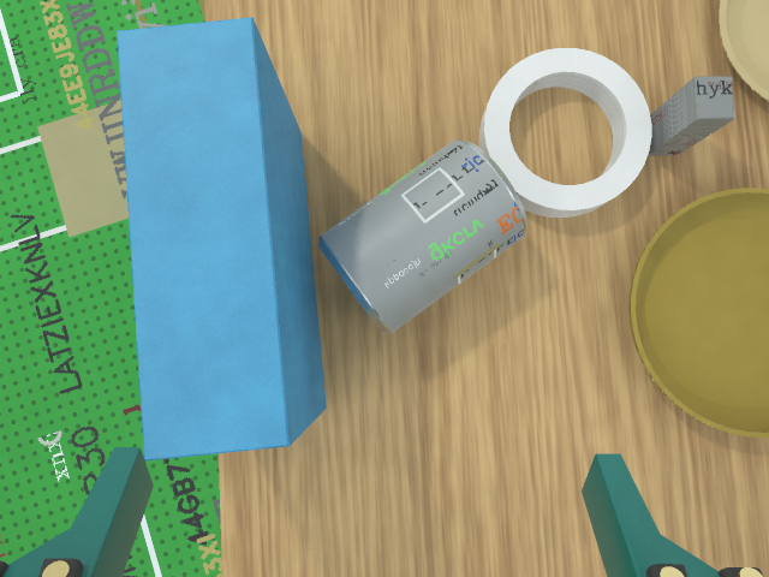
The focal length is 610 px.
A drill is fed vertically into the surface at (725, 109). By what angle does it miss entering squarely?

0°

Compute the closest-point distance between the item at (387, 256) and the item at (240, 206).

0.8 centimeters

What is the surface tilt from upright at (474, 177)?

80°

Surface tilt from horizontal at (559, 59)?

0°

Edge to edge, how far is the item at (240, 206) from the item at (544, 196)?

12.1 centimeters

